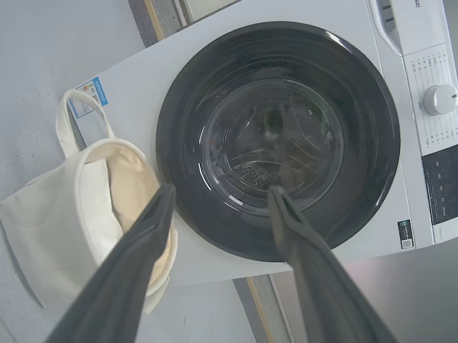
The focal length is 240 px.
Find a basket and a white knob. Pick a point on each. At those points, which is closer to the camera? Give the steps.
Basket: at (49, 228), depth ~ 36.9 cm
White knob: at (440, 98), depth ~ 40.6 cm
Depths: 36.9 < 40.6
Closer to the camera: basket
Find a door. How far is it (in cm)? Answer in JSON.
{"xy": [368, 143], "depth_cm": 43.0}
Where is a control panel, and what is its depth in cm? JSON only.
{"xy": [445, 190], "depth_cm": 45.9}
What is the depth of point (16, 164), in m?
0.465
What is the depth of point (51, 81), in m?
0.602
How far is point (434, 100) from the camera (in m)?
0.408
